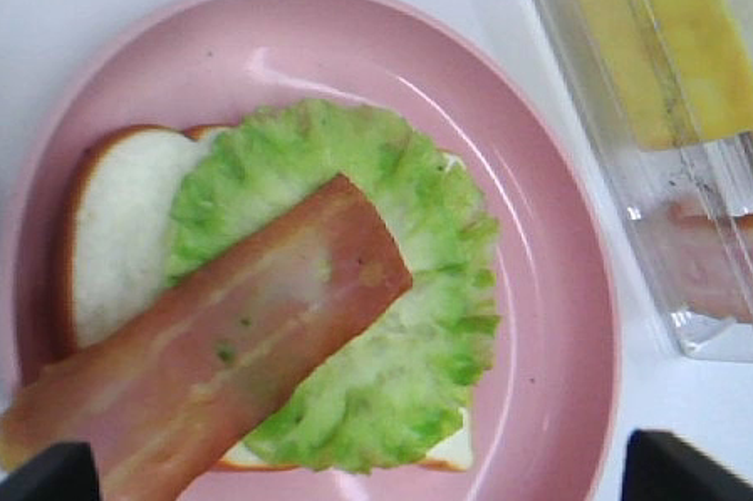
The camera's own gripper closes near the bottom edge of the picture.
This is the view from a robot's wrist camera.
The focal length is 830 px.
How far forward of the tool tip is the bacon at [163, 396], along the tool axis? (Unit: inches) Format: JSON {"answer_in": 3.2}
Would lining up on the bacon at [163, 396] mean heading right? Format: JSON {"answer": false}
